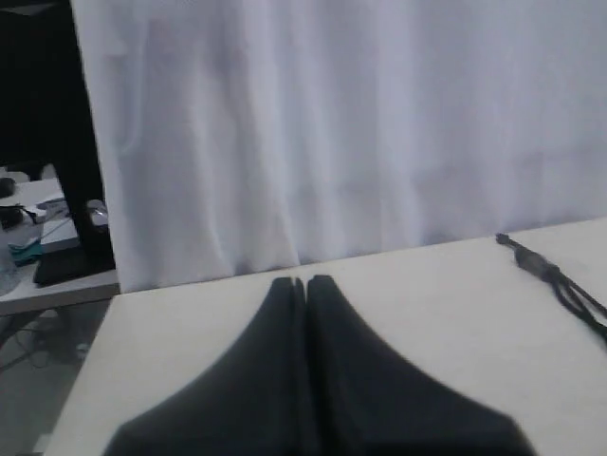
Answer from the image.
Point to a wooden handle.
not visible
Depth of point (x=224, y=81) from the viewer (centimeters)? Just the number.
58.4
